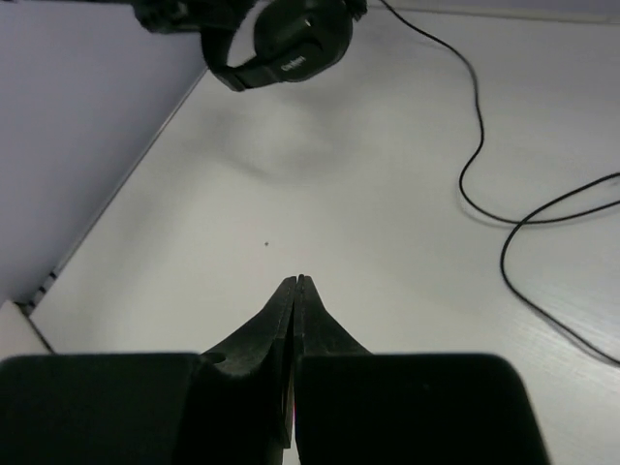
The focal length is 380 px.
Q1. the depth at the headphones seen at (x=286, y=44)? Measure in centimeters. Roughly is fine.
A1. approx. 33 cm

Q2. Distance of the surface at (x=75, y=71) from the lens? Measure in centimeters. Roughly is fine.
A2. approx. 60 cm

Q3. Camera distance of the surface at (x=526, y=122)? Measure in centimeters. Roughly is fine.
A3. approx. 42 cm

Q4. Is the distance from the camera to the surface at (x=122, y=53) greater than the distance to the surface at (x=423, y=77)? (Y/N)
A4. Y

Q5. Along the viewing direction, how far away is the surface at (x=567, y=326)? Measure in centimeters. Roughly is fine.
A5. approx. 32 cm

